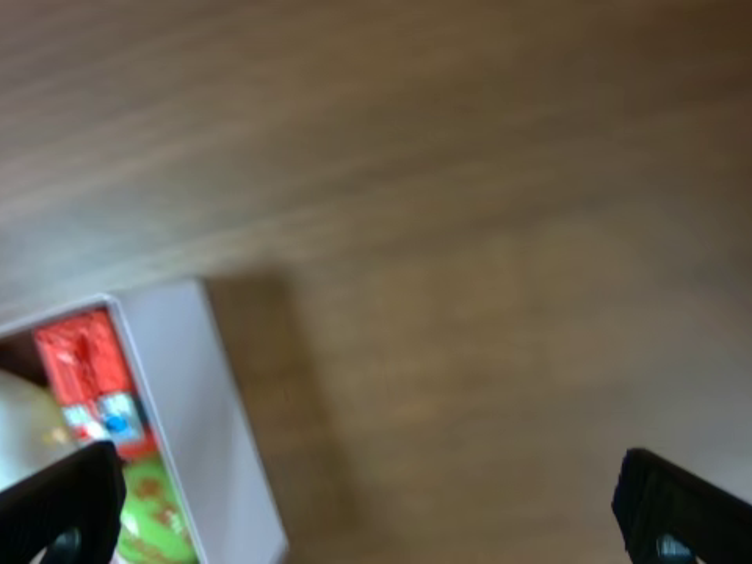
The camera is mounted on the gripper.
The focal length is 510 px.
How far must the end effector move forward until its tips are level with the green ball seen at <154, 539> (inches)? 4 inches
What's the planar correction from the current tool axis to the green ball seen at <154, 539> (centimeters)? left 12 centimeters, down 16 centimeters
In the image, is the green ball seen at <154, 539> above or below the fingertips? below
